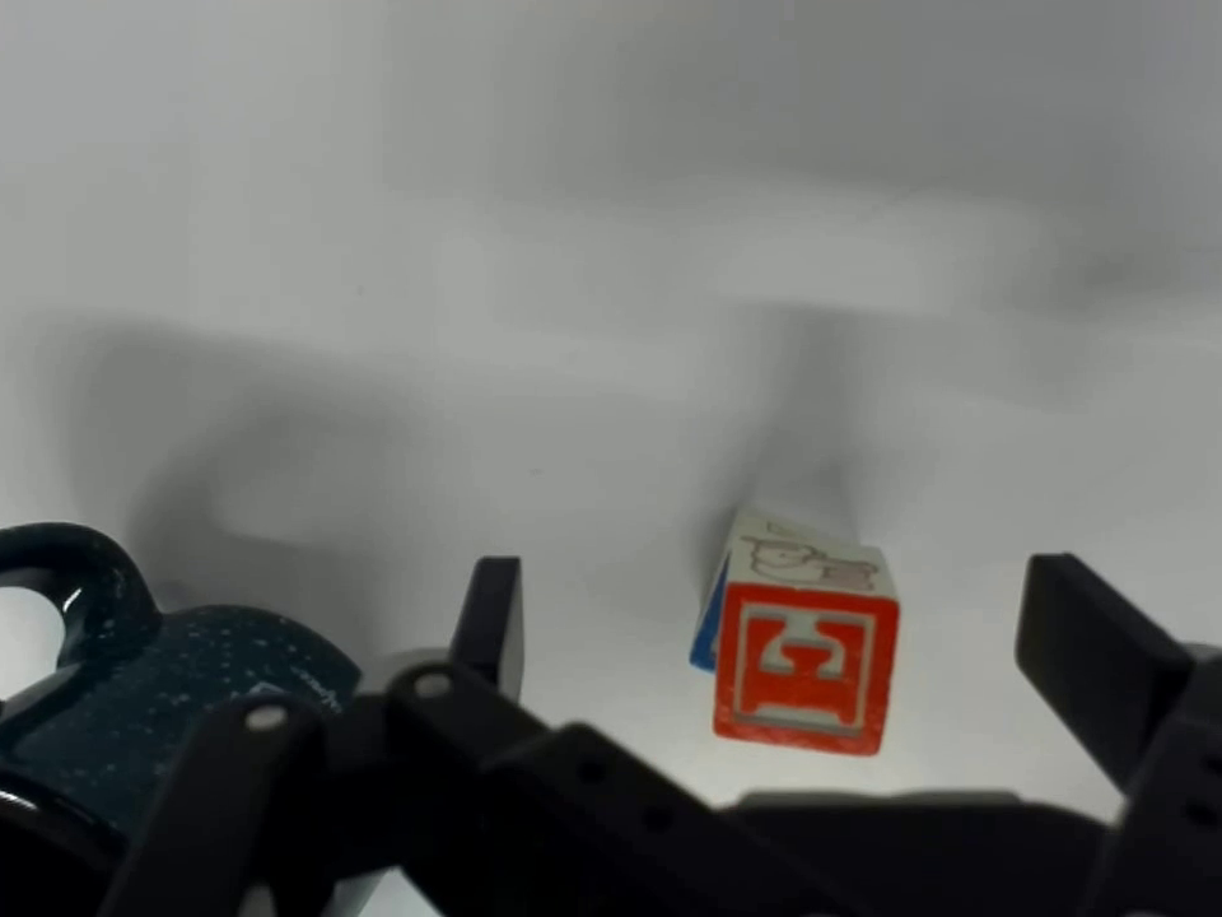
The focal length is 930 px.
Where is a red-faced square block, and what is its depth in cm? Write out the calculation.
Position in the image: (807, 641)
Endpoints: (718, 658), (890, 678)
Size in pixels = sqrt((890 - 718)^2 + (678 - 658)^2) = 173 px
Actual size ≈ 2.9 cm
Depth = focal length * actual size / size in pixels = 930 * 2.9 / 173 = 15.6 cm
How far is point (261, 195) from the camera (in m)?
0.226
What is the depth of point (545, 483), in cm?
22.8
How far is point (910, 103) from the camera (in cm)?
19.5
